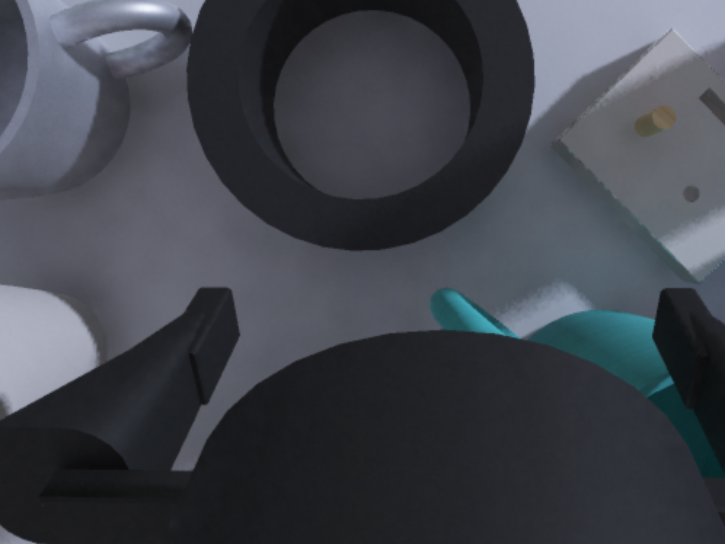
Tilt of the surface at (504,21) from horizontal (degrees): 0
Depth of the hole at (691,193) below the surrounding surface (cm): 0.3
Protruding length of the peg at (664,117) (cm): 1.7
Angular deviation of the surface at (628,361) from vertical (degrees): 1
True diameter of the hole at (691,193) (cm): 0.6
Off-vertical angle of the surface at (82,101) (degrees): 3
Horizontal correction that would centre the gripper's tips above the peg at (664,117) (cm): 9.6
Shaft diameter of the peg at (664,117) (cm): 0.8
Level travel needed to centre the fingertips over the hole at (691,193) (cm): 9.9
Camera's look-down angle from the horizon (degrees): 84
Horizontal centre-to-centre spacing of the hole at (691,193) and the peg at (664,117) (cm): 3.0
